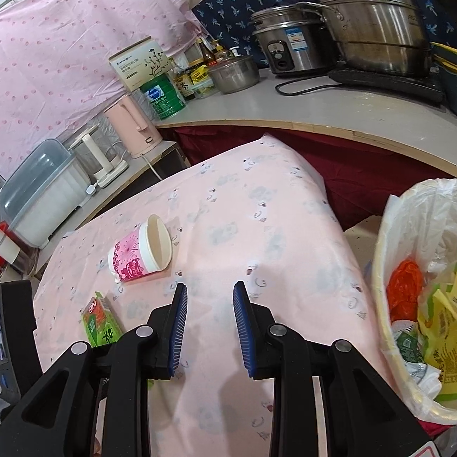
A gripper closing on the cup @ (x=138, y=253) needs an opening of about 0.095m.
